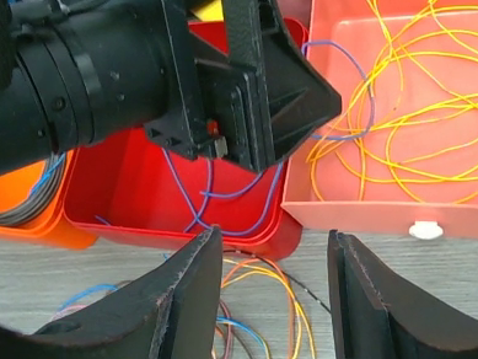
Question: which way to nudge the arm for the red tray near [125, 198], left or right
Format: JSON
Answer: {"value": "left"}

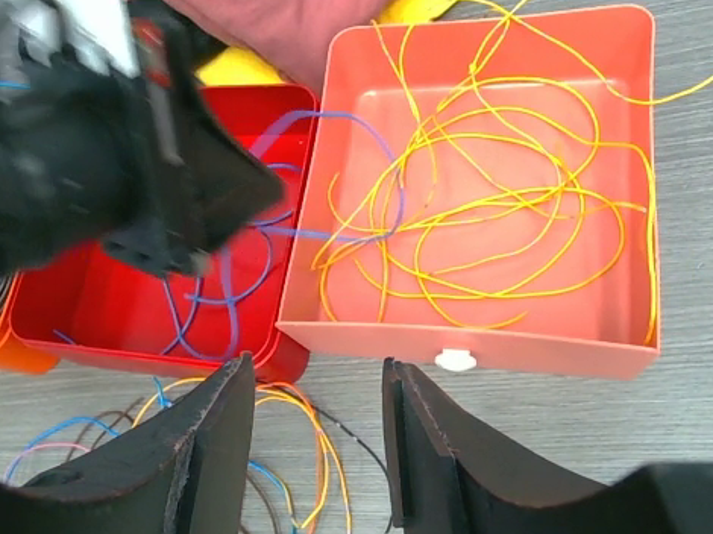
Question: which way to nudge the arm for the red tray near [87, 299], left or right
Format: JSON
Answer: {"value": "left"}

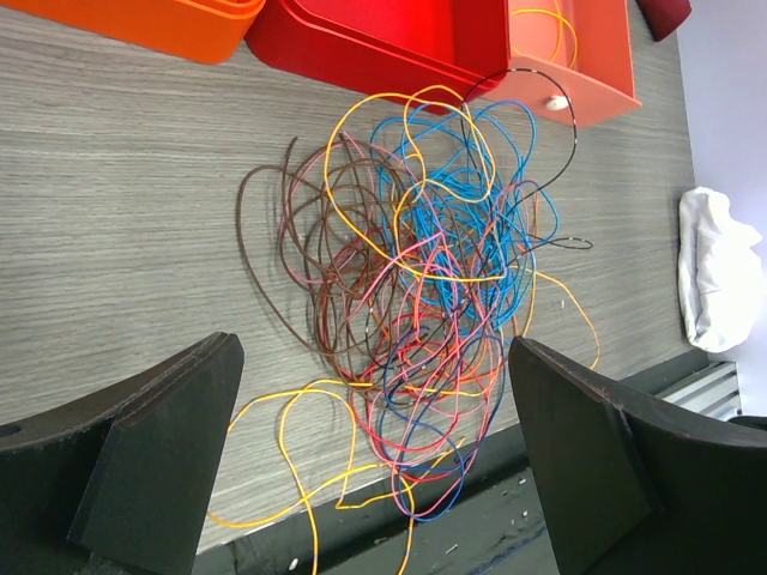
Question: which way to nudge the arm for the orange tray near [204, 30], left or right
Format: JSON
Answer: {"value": "left"}

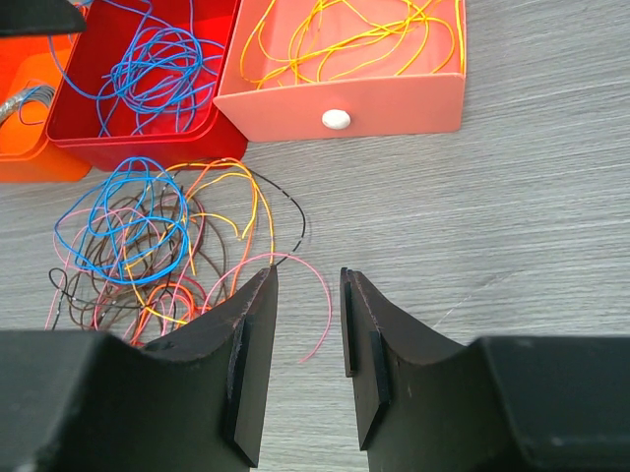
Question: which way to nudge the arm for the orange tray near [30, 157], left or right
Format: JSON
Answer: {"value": "left"}

